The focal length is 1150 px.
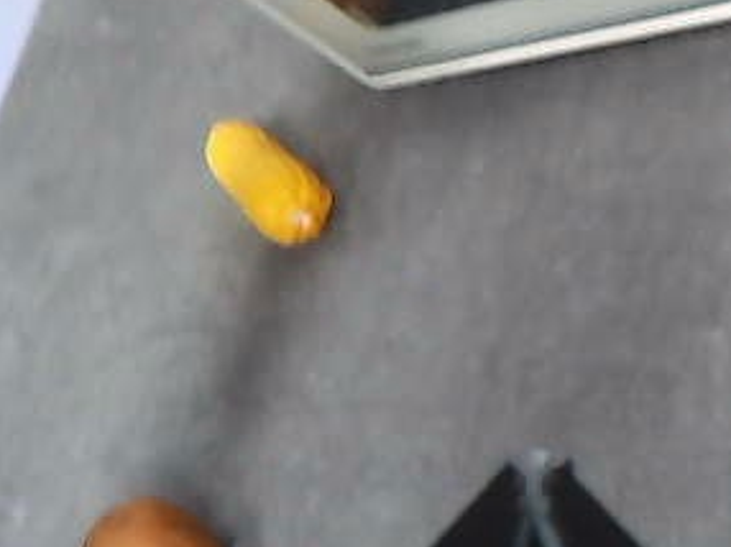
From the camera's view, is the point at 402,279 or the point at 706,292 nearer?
the point at 706,292

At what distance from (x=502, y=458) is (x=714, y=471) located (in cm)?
10.9

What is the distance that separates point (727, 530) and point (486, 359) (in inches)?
6.18

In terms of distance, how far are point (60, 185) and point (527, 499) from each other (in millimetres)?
847

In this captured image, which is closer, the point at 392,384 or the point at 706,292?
the point at 706,292

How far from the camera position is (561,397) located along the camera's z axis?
50.9 centimetres

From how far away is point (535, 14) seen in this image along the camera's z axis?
543 millimetres

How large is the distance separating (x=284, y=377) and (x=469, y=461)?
0.498 feet

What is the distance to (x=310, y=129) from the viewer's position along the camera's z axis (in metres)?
0.727

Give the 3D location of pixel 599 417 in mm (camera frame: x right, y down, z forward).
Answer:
(100, 63, 489)

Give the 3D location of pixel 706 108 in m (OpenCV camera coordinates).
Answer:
(0.156, -0.076, 0.514)

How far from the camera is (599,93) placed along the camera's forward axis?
1.857 feet

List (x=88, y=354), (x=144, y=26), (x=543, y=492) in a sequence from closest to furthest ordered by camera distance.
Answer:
(x=543, y=492), (x=88, y=354), (x=144, y=26)

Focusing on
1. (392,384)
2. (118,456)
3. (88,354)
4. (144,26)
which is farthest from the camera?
(144,26)

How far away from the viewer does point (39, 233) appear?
0.913 meters

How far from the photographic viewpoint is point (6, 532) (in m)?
0.777

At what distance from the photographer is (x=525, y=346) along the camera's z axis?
0.535 m

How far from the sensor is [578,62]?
0.585 m

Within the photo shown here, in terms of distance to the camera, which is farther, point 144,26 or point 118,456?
point 144,26

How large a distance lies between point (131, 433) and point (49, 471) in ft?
0.254

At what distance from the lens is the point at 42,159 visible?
3.150 feet

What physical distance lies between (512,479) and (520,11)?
449 mm

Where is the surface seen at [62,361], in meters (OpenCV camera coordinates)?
(-0.200, 0.059, 0.816)
